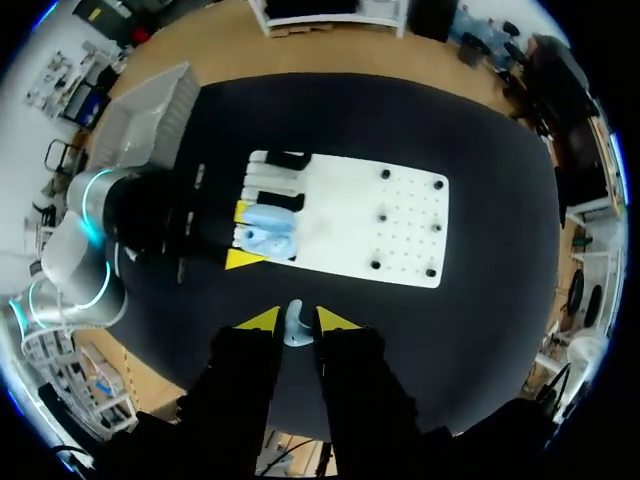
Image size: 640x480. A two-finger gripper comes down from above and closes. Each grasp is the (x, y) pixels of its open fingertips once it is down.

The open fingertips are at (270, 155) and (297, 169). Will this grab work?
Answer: No

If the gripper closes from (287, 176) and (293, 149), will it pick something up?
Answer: Yes

